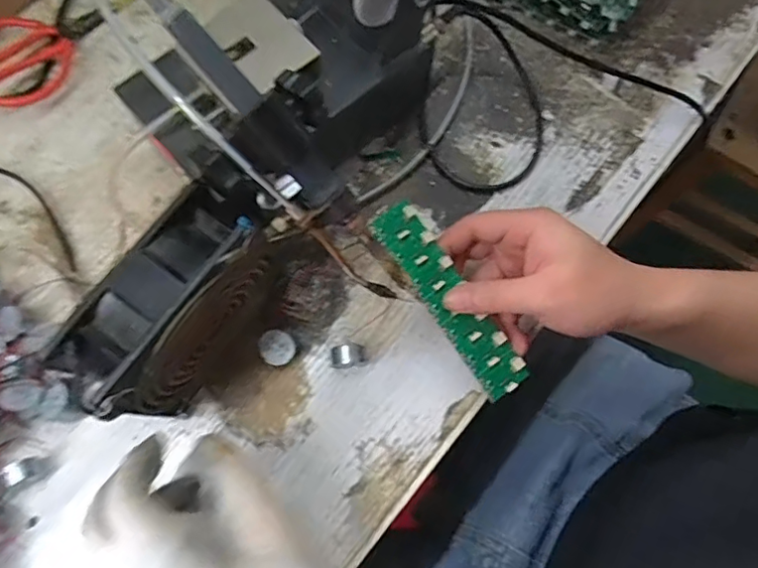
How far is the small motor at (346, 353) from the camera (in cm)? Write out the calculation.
Edges: (329, 356), (365, 356)
Real span ≈ 2.4 cm
Span in the image = 365 - 329 = 36 px
Focal length ≈ 560 px
Depth = focal length · real span / span in the image = 560 · 2.4 / 36 = 37.3 cm
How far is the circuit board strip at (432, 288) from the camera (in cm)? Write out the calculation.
Edges: (385, 207), (516, 389)
Real span ≈ 14.2 cm
Span in the image = √((516 - 385)² + (389 - 207)²) = 224 px
Depth = focal length · real span / span in the image = 560 · 14.2 / 224 = 35.5 cm
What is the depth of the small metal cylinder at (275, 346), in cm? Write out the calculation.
Edges: (257, 348), (297, 348)
Real span ≈ 2.7 cm
Span in the image = 297 - 257 = 40 px
Depth = focal length · real span / span in the image = 560 · 2.7 / 40 = 37.8 cm
